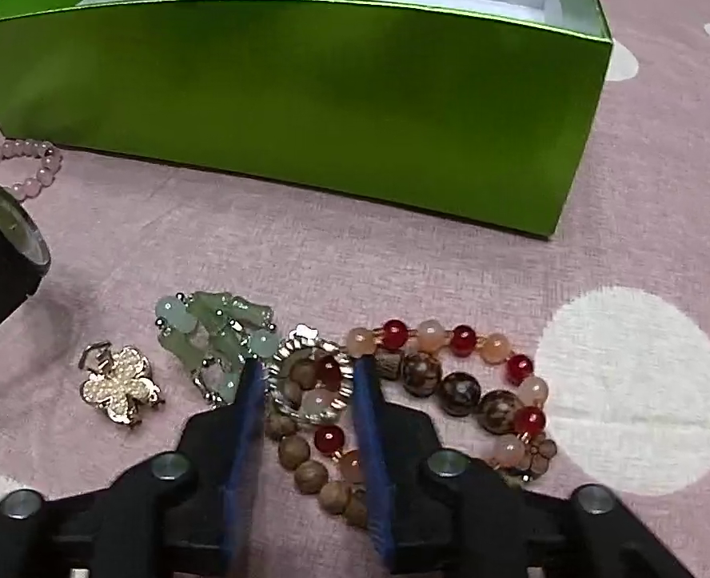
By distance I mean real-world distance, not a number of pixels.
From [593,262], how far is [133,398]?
0.499 feet

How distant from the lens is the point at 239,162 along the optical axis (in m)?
0.18

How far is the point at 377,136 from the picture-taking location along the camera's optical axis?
14.7 centimetres

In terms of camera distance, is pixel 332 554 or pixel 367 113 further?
pixel 367 113

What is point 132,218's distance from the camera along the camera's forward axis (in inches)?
6.80

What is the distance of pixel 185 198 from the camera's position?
178 millimetres

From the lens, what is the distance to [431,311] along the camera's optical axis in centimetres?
14.7

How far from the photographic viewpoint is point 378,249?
0.16 m

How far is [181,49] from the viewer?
0.451 feet

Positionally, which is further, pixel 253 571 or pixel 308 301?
pixel 308 301

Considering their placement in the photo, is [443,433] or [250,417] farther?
[443,433]

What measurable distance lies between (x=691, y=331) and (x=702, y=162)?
100 mm

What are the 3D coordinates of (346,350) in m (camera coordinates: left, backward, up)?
(0.002, -0.135, -0.017)

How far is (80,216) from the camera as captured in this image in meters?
0.17

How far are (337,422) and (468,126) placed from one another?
89mm

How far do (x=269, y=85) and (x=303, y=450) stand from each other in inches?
4.21

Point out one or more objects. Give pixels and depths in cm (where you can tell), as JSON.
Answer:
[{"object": "green jade bracelet", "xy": [212, 334]}, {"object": "flower brooch", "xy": [119, 385], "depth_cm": 12.8}, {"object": "pink dotted cloth", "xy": [75, 274], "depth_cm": 15.8}, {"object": "bracelets", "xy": [530, 422]}, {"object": "rhinestone ring", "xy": [312, 375]}, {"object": "green box", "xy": [283, 103], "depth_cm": 14.6}]

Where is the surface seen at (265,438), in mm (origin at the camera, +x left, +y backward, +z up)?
(23, -125, -40)
